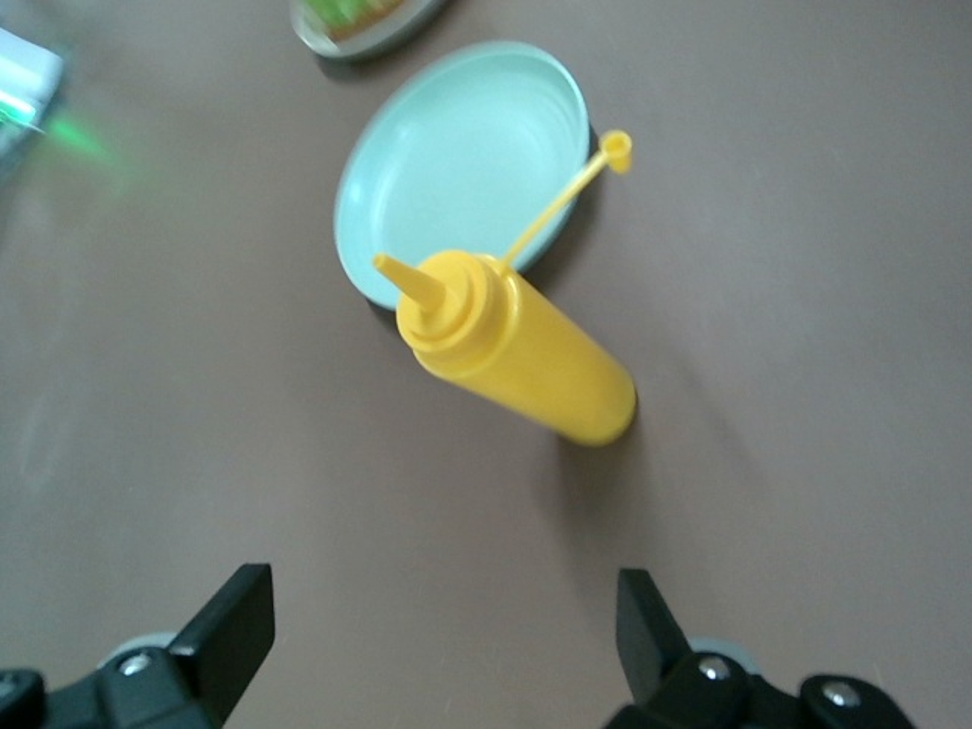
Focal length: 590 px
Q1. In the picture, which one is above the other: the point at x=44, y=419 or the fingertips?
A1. the point at x=44, y=419

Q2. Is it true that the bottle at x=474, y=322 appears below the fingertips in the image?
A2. no

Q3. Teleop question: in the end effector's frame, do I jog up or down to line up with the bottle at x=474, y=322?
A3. up

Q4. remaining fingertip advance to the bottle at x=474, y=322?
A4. around 35 mm

